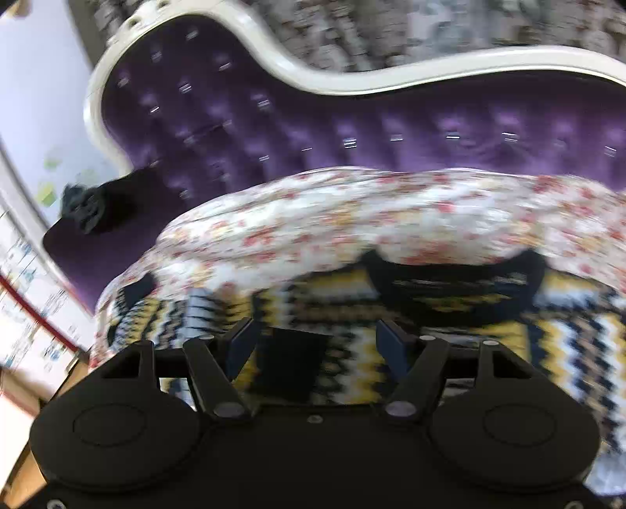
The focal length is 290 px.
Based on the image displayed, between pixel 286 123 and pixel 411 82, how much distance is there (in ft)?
0.793

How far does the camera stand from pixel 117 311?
390 mm

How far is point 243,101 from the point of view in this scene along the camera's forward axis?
507 millimetres

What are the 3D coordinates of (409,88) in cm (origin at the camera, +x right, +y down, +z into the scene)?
(14.6, -26.6, 38.9)

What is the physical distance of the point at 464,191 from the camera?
34.3cm

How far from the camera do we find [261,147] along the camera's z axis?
1.815 feet

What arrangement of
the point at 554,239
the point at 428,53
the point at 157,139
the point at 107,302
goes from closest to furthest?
the point at 554,239 < the point at 428,53 < the point at 107,302 < the point at 157,139

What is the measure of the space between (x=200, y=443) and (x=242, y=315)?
271 millimetres

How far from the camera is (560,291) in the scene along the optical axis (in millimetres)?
189

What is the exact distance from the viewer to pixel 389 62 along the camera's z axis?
0.405 meters

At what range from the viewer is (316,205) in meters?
0.424

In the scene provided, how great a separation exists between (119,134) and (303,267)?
0.552 meters

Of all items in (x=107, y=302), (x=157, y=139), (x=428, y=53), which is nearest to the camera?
(x=428, y=53)

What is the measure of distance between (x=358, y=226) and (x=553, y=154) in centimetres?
31.5

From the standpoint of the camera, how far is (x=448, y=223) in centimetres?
31.7

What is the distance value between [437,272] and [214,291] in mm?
265

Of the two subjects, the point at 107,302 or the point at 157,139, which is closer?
the point at 107,302

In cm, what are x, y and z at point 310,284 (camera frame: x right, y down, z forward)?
(-0.6, 2.8, 30.7)

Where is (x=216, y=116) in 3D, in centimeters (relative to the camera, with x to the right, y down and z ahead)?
(-20.5, -29.1, 52.8)

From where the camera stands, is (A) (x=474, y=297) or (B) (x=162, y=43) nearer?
(A) (x=474, y=297)

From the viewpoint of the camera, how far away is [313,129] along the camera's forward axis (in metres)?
0.501

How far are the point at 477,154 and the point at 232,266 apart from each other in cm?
38.6
